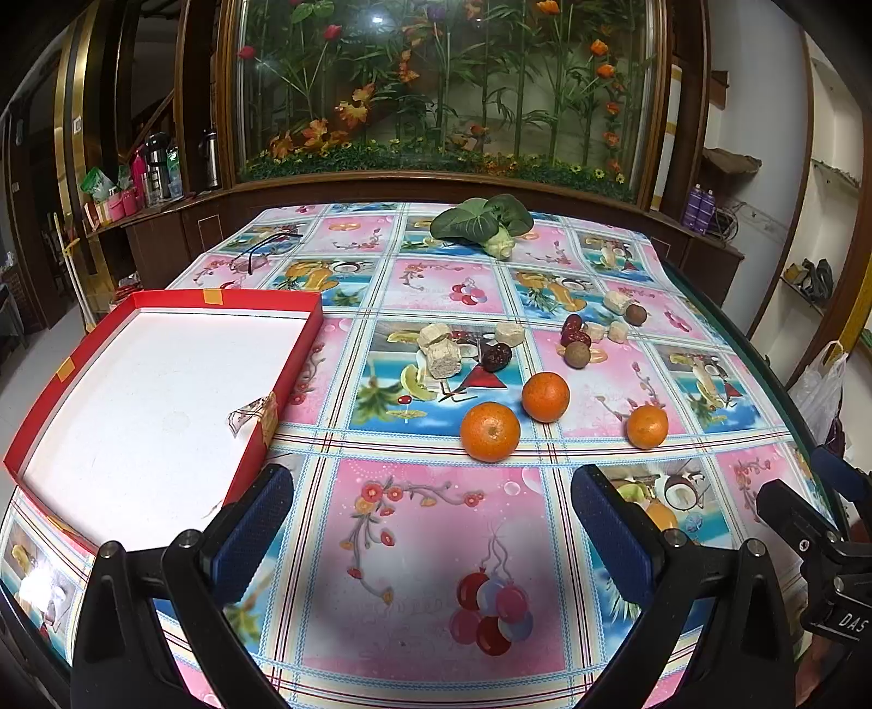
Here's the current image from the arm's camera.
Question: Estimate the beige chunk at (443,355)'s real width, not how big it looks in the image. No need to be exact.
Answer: 1 in

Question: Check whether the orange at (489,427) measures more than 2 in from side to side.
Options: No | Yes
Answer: No

